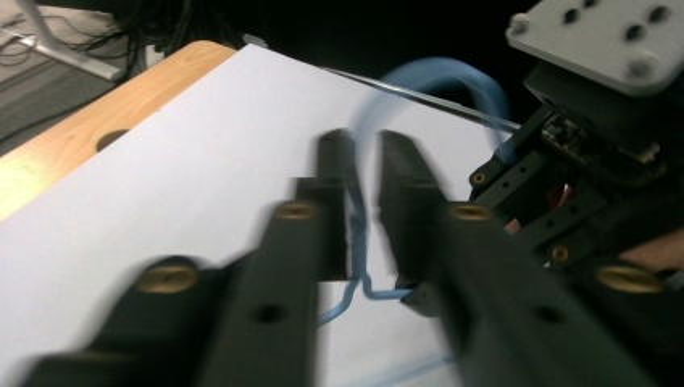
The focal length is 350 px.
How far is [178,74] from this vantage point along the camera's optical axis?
0.516 metres

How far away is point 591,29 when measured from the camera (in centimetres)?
12.2

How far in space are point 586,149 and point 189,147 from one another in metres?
0.374

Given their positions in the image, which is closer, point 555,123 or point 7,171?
point 555,123

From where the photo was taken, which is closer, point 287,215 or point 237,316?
point 237,316

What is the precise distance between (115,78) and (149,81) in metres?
1.434

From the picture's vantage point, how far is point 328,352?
0.889 ft

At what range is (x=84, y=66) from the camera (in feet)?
5.446

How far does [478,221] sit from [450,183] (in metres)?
0.340

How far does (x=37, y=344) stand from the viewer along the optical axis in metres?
0.253

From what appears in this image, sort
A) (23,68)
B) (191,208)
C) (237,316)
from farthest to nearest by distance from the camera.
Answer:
(23,68)
(191,208)
(237,316)

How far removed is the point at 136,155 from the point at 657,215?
16.84 inches

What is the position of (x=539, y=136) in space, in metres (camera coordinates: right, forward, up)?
(0.096, 0.170, 0.028)

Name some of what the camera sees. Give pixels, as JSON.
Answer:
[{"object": "blue cord", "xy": [360, 218]}]

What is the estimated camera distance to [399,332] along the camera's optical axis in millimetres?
287

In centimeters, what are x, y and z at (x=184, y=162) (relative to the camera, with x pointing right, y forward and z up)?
(-17.2, 38.1, 3.5)

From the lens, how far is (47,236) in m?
0.309

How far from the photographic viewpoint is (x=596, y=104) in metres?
0.125
